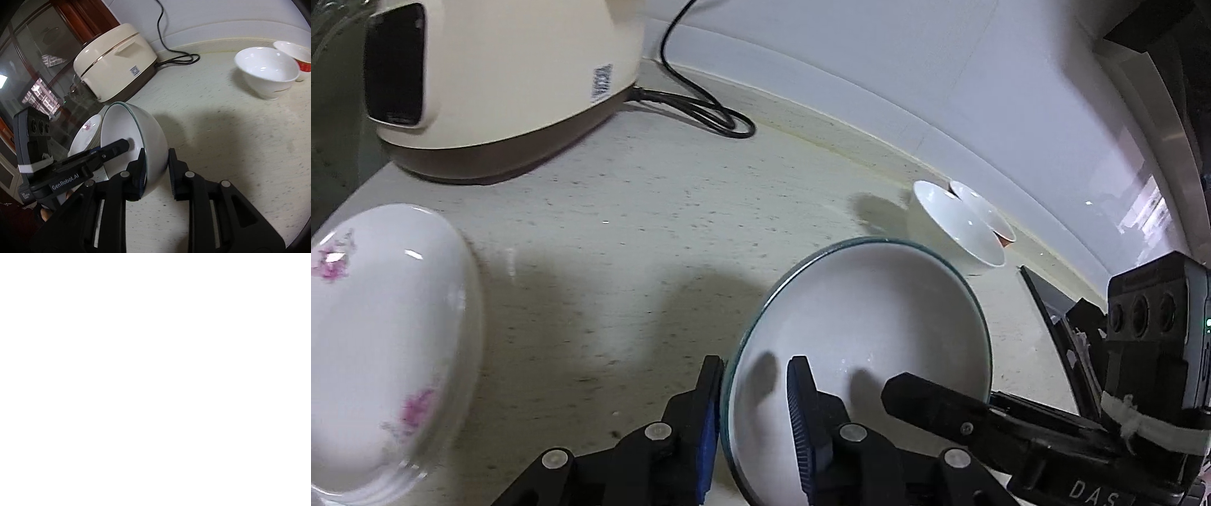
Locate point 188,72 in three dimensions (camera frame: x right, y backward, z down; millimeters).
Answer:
(82, -282, -130)

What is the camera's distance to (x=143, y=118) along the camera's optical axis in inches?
3.93

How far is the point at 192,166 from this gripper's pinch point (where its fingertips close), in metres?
0.044

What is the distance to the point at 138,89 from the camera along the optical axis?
1.167 feet

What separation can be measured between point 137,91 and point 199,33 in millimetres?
280

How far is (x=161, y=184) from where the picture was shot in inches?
5.23

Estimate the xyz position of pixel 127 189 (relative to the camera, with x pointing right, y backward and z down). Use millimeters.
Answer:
(-19, -65, 42)

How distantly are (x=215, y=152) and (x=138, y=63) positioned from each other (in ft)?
1.002

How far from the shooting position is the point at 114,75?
29.0cm

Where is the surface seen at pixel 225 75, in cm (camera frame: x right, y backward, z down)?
(14.1, -20.2, -9.8)

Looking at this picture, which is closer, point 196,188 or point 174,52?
point 196,188

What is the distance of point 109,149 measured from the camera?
0.425 feet

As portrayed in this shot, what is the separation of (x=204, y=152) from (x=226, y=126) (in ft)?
0.152

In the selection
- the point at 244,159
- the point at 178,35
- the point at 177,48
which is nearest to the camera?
the point at 244,159

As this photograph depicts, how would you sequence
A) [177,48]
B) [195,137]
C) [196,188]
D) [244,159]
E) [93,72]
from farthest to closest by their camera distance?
[177,48], [93,72], [195,137], [244,159], [196,188]

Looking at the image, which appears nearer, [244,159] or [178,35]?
[244,159]

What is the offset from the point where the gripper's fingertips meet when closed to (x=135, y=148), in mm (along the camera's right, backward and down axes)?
(-31, -33, -1)

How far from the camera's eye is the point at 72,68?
16.95 inches

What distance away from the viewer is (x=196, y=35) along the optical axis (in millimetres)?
288

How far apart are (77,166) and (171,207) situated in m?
0.106

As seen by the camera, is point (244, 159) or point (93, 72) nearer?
point (244, 159)

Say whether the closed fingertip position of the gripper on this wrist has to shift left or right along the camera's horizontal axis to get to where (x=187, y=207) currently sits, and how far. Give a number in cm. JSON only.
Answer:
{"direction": "right", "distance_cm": 3.2}

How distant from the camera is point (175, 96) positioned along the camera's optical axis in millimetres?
241

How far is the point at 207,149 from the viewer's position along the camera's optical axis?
0.134m

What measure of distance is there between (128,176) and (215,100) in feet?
0.566

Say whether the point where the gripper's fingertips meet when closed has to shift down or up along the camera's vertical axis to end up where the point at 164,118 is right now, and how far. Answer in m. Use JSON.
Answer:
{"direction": "up", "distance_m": 0.044}

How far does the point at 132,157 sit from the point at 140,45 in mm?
317
